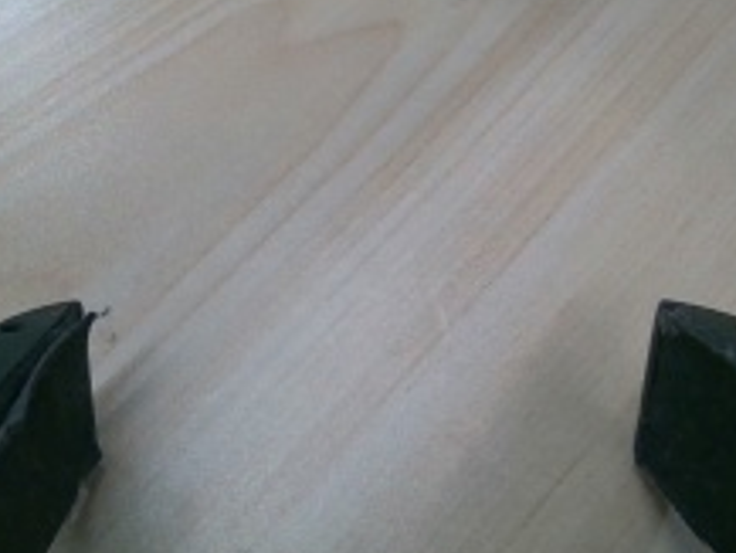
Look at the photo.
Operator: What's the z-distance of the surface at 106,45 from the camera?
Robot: 0.141 meters
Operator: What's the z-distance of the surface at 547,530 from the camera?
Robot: 0.101 meters
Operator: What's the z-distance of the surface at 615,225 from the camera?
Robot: 0.129 meters
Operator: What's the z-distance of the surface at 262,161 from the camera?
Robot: 0.129 meters
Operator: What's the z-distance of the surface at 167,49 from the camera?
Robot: 0.142 meters
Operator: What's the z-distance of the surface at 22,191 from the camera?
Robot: 0.122 meters
